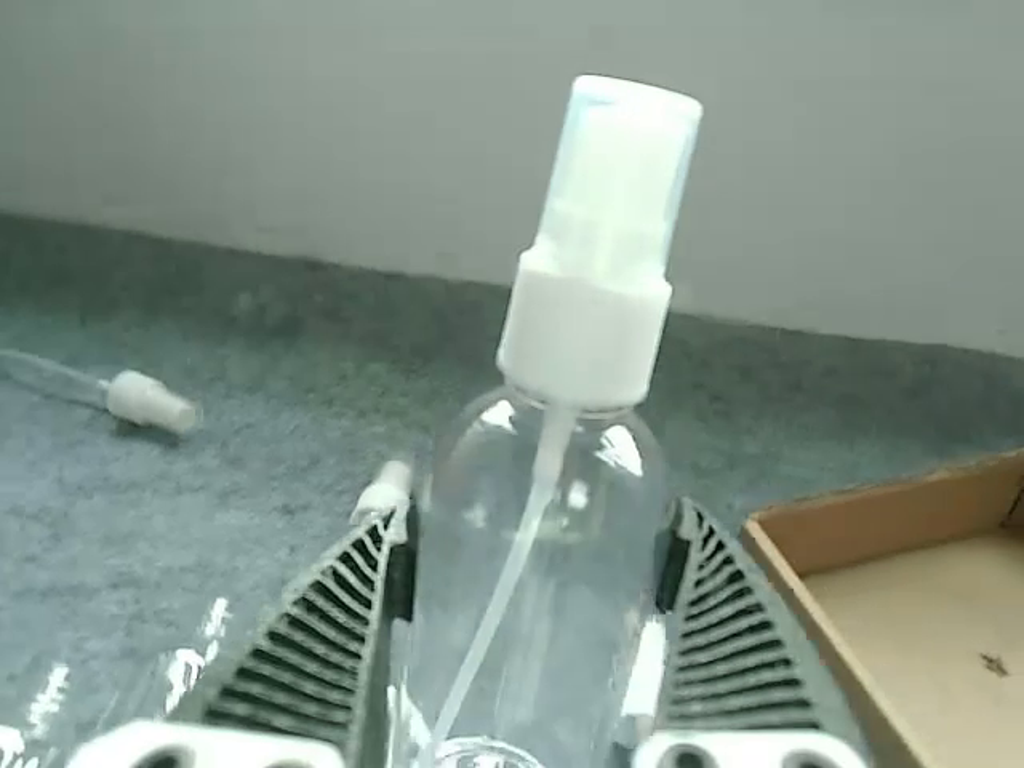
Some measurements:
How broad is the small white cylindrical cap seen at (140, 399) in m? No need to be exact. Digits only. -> 0.02
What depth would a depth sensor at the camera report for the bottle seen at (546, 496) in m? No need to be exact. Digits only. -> 0.11
